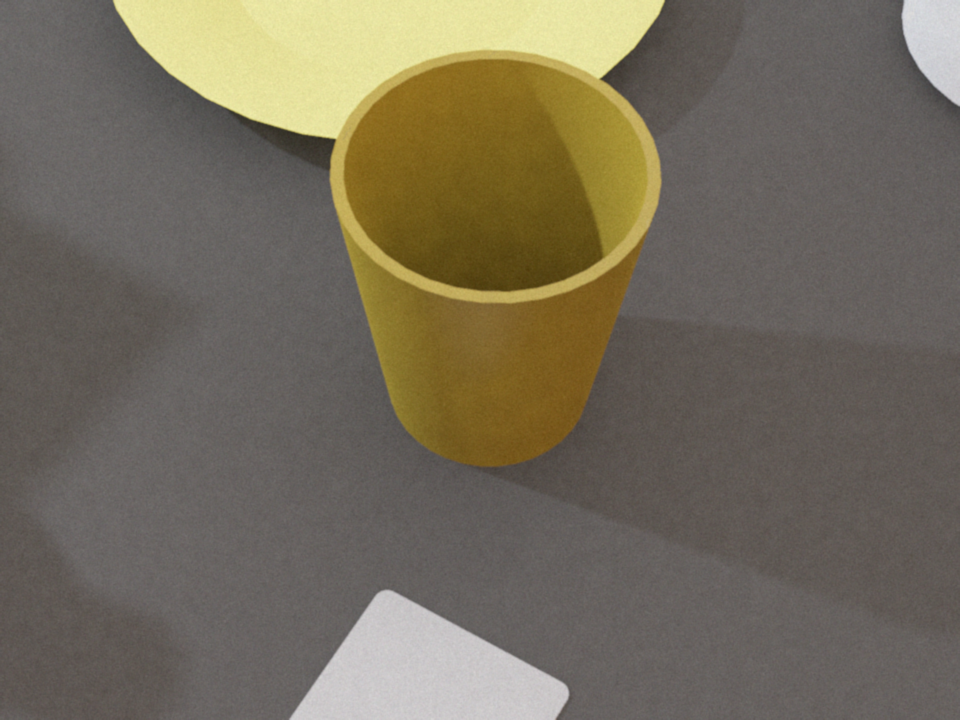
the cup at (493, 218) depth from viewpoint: 500mm.
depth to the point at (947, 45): 554mm.
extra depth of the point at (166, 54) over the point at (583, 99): 94mm.
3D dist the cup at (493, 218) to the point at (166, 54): 121mm.
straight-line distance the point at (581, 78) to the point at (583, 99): 6mm.
